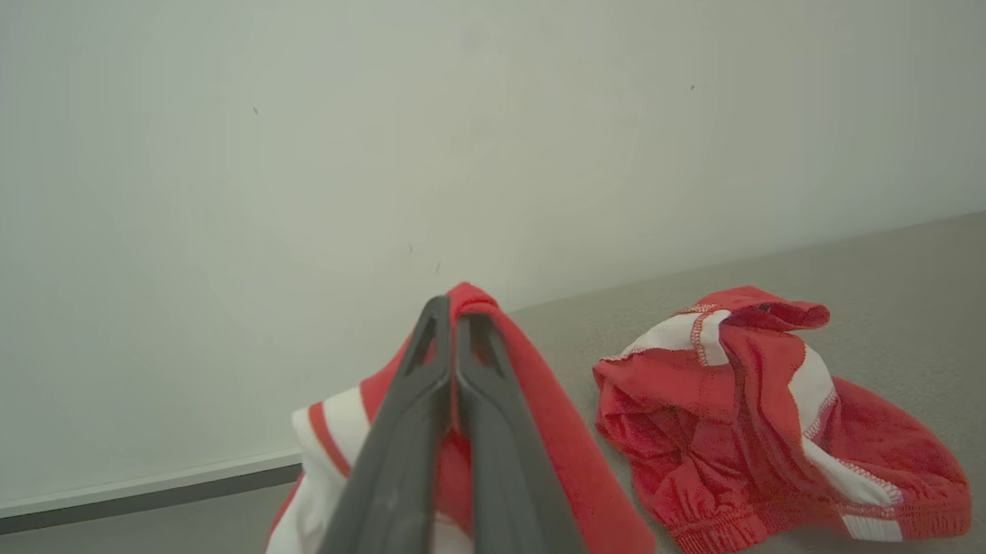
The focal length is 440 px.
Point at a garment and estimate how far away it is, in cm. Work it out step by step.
Position in the image: (769, 449)
Edge pixels: (769, 294), (789, 528)
Span in the image = sqrt((789 - 769)^2 + (528 - 294)^2) = 235 px
Real span ≈ 12.4 cm
Depth = focal length * real span / span in the image = 440 * 12.4 / 235 = 23.2 cm
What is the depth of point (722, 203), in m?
0.620
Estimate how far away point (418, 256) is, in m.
0.608
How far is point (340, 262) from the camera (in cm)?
59.9
